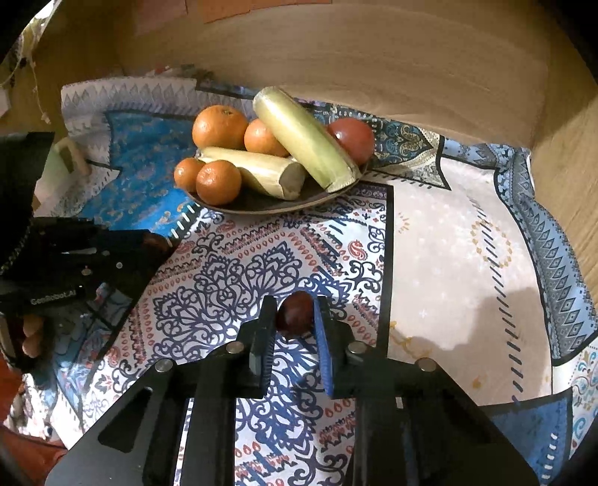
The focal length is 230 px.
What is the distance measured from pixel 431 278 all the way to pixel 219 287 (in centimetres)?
14.6

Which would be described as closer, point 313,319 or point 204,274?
point 313,319

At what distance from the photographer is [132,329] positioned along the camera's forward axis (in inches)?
4.92

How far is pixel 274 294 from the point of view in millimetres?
140

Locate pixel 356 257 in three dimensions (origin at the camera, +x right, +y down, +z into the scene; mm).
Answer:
(44, 6, 156)

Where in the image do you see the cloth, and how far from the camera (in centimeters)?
[449,243], 15.8 centimeters

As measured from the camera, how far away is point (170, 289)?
14.7 cm

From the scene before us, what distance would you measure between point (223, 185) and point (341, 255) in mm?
99

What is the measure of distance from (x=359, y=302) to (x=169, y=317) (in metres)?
0.12

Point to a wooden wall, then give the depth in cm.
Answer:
[374, 60], 20.7 cm

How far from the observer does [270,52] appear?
0.24 m

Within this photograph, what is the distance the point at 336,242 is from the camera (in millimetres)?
165

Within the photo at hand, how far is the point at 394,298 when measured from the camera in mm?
134

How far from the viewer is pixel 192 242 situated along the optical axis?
0.18 m

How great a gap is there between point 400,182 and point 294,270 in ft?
0.48

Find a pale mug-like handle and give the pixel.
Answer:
[75,154]

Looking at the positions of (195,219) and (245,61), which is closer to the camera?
(195,219)

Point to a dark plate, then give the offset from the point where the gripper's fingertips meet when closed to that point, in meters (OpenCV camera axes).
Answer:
(262, 204), offset (-0.026, -0.073, 0.057)

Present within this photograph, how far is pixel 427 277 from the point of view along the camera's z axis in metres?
0.14

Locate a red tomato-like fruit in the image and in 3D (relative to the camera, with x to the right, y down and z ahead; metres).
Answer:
(353, 138), at (0.053, -0.094, 0.178)

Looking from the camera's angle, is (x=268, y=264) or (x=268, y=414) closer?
(x=268, y=414)

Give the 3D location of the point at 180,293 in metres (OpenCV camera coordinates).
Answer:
(-0.078, 0.031, 0.145)
